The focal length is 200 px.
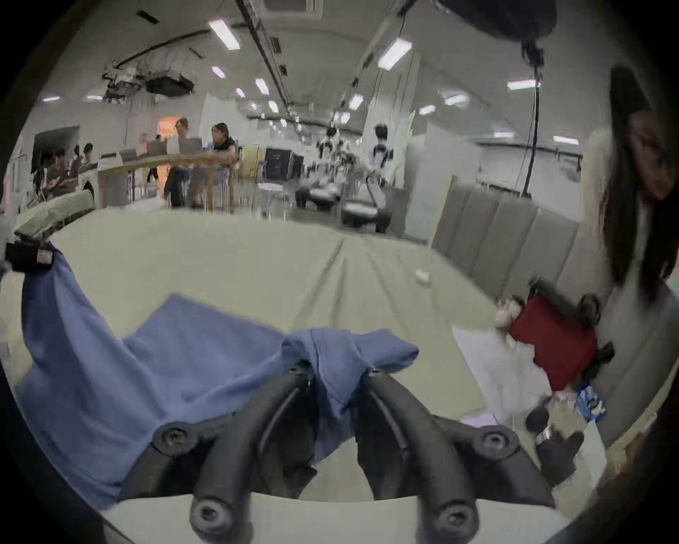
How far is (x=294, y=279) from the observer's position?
42.9 centimetres

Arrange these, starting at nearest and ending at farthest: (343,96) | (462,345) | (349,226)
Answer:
(462,345), (349,226), (343,96)

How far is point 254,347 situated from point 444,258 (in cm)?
83.9

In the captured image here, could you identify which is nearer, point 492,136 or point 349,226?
point 349,226

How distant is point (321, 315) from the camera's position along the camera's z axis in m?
0.348

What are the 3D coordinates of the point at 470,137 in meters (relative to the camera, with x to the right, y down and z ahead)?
(5.444, -5.586, 5.982)

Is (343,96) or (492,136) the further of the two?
(343,96)

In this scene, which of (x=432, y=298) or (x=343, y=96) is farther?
(x=343, y=96)

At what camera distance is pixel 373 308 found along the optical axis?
1.303 feet

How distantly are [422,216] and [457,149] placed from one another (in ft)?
3.925

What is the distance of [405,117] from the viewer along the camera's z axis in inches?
170.41

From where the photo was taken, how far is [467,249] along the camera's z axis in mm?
689

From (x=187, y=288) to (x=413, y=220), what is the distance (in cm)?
296.2

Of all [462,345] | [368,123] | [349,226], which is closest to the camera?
[462,345]

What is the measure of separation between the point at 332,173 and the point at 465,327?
139.64 inches

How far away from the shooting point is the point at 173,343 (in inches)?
7.98

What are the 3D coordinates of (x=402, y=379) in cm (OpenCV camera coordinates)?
(9.0, 15.4, 25.5)

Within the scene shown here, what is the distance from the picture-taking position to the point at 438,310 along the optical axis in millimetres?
435

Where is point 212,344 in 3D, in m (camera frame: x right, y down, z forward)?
(-0.171, 0.098, 0.226)

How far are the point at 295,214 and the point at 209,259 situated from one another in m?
2.716

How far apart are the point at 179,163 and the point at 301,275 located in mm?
1700

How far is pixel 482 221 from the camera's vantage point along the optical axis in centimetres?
61.7

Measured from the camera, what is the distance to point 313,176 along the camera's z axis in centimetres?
326.9
